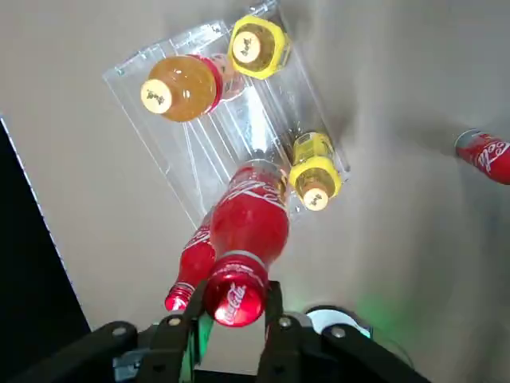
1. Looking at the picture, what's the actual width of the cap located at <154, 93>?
2.9 centimetres
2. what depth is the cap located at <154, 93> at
26.2 centimetres
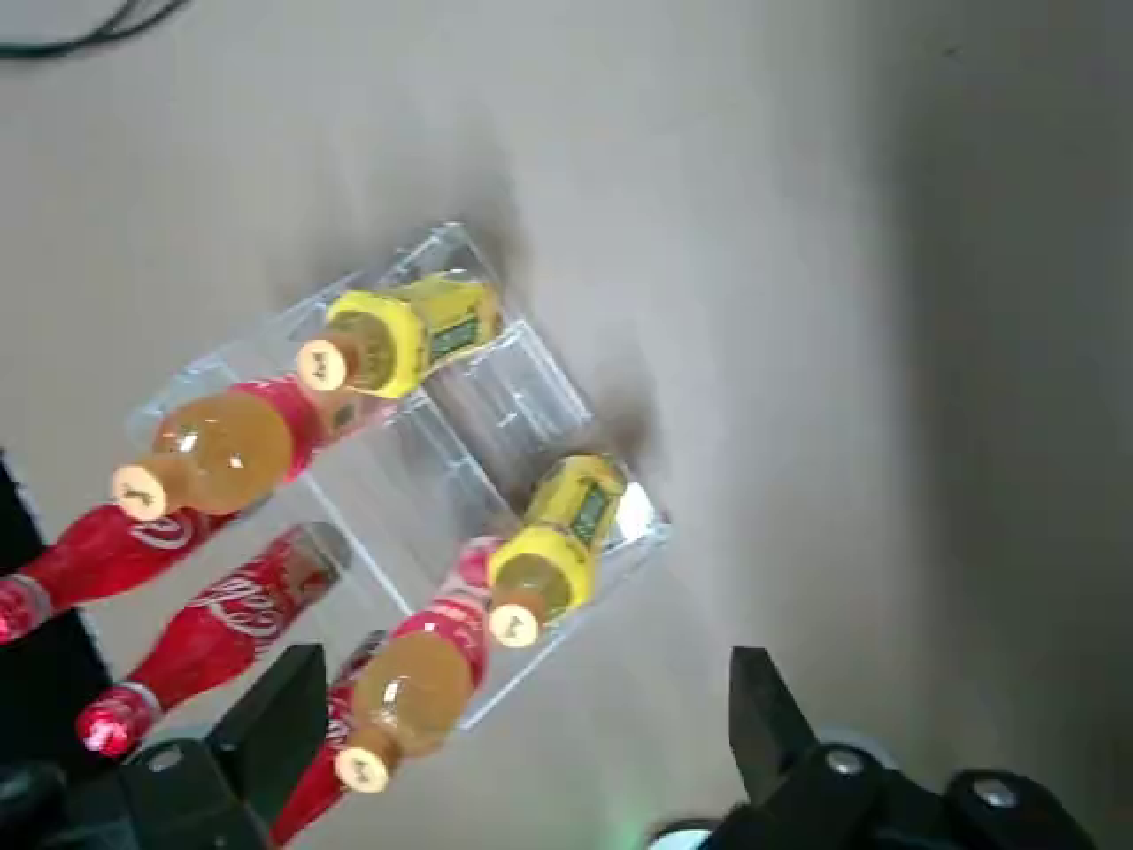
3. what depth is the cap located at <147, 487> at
32.5 centimetres
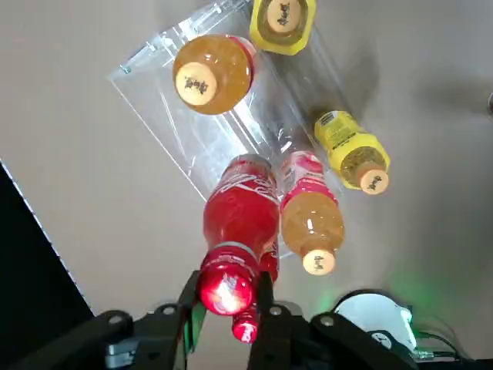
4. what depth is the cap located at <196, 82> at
20.3 centimetres
